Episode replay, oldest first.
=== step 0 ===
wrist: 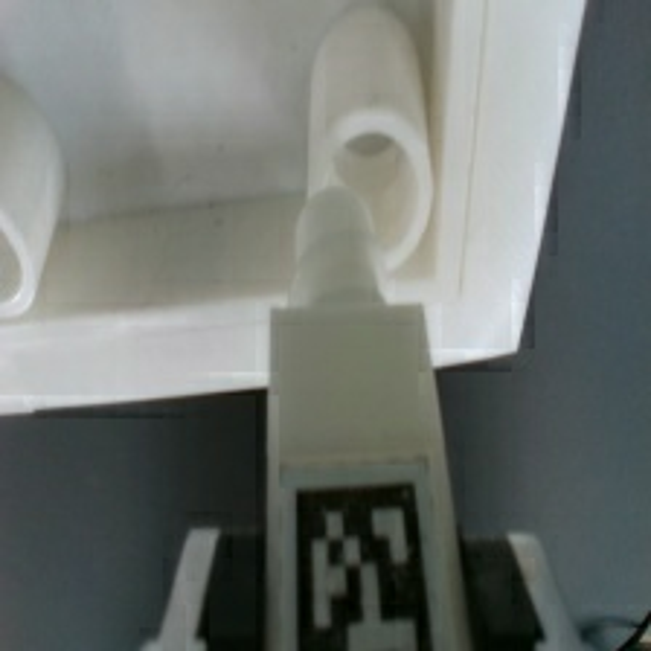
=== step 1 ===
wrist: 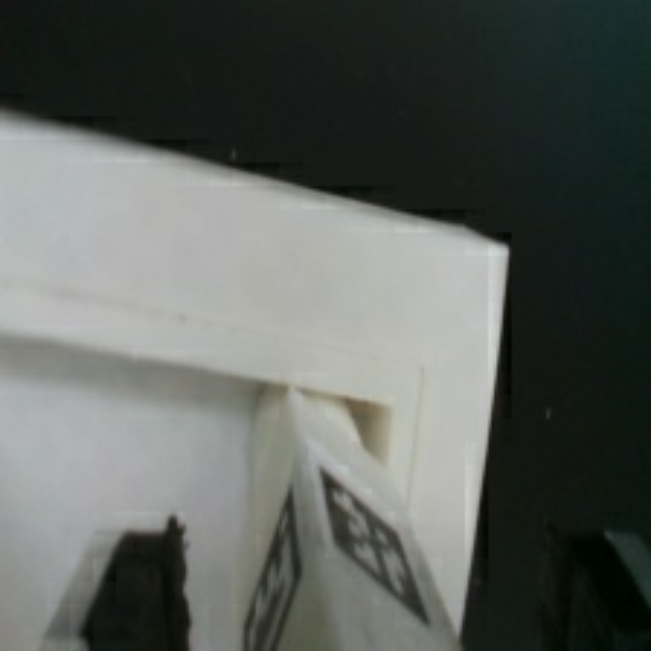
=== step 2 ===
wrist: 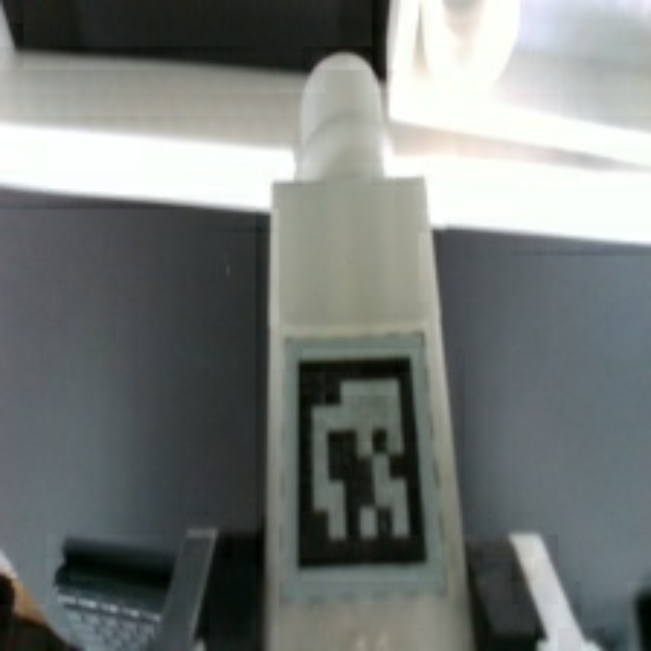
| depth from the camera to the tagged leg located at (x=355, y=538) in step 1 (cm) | 8 |
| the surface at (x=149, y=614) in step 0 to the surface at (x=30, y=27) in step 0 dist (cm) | 27 |
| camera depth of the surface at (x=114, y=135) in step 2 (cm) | 20 |
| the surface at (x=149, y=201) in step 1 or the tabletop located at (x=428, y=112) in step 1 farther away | tabletop located at (x=428, y=112) in step 1 |
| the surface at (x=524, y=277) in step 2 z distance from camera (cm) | 26 |
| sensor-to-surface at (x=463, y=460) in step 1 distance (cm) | 13 |
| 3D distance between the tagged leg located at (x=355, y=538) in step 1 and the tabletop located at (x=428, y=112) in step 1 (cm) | 9 |
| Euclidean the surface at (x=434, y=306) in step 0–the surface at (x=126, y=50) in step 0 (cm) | 10 |
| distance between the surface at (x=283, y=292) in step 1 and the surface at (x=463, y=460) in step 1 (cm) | 6 |
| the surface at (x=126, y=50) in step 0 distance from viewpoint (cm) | 13 |
